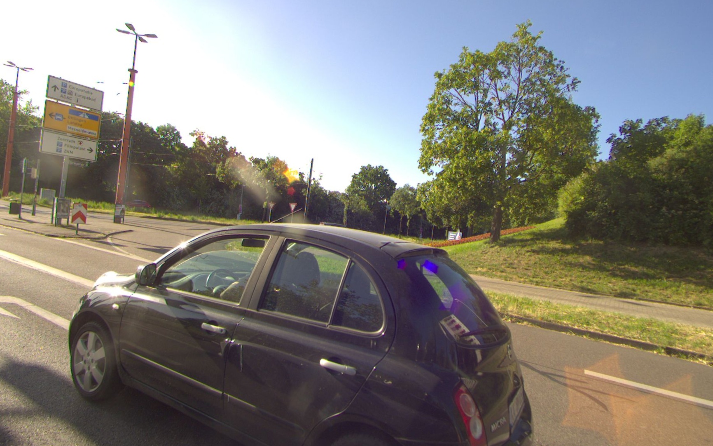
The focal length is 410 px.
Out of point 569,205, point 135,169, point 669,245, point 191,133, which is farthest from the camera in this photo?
point 191,133

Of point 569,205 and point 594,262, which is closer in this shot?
point 594,262

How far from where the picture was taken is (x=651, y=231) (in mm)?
18225

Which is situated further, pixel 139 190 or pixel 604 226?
pixel 139 190

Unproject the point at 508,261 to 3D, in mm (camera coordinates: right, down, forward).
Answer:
(7399, 1789, 19981)

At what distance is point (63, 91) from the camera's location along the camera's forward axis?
58.1 feet

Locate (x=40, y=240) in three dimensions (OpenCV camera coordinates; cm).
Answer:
(-1032, 54, 1292)

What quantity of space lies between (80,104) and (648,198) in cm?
2598

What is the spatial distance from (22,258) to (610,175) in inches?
946

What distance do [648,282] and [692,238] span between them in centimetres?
456

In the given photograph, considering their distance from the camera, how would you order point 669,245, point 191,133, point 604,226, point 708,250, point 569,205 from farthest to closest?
point 191,133, point 569,205, point 604,226, point 669,245, point 708,250

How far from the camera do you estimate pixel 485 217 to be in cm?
4487

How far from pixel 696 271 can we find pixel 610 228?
405cm

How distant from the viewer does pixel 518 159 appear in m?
18.7

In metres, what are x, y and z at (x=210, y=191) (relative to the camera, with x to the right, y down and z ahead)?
(-26.07, -5.46, 71.69)

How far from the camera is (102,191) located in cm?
6046

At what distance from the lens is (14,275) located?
7.13m

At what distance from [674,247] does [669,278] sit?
2864 mm

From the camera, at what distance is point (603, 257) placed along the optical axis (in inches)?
719

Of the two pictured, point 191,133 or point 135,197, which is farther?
point 191,133

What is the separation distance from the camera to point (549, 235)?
874 inches

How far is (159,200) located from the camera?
66.3m

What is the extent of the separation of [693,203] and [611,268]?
468 centimetres
